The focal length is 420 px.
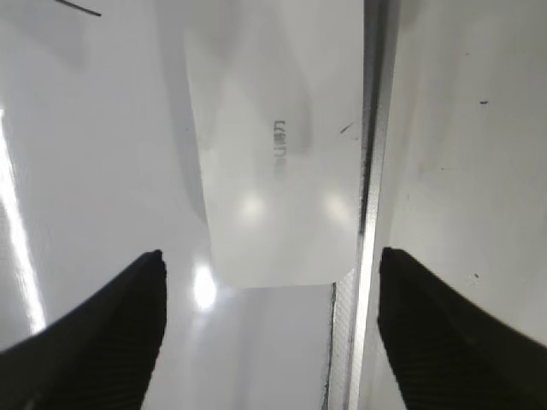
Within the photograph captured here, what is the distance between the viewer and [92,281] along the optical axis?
0.745 feet

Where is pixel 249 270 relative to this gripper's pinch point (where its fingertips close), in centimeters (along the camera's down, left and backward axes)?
(1.0, 1.0, -6.4)

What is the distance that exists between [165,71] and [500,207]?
6.86 inches

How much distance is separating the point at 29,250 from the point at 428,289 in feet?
0.672

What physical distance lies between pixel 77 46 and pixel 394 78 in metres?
0.137

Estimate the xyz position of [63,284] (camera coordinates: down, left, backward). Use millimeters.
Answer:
(51, 114, -227)

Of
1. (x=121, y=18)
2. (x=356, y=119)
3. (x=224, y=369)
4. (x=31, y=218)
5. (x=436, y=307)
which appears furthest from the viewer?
(x=224, y=369)

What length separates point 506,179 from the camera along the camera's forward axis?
206 millimetres

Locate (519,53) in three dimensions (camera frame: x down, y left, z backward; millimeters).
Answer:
(-59, -105, -182)

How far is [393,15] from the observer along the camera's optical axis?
175 mm

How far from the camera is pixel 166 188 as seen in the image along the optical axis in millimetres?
205

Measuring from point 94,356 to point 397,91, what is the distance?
0.527 feet

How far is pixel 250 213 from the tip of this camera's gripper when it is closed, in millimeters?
55

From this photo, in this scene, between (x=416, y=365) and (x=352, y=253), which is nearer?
(x=416, y=365)

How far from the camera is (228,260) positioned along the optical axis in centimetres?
18.3

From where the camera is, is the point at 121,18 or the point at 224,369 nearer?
the point at 121,18

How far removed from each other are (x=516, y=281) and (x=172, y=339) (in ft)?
0.639

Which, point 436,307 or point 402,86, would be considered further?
point 402,86

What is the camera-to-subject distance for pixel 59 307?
0.234 meters

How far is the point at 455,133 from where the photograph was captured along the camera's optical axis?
7.73 inches

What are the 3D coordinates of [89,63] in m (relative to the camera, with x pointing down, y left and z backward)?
(-0.054, 0.080, -0.181)

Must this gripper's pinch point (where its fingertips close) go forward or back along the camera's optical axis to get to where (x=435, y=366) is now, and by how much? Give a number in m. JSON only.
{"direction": "back", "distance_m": 0.035}

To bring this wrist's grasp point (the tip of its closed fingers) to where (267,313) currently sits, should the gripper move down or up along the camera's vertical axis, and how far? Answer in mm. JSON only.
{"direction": "down", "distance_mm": 44}

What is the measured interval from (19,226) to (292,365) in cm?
16.8

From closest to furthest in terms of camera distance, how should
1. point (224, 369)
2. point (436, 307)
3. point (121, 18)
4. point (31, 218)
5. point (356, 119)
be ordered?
point (436, 307), point (356, 119), point (121, 18), point (31, 218), point (224, 369)

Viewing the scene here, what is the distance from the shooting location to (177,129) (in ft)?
0.633

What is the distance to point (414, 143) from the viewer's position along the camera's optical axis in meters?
0.198
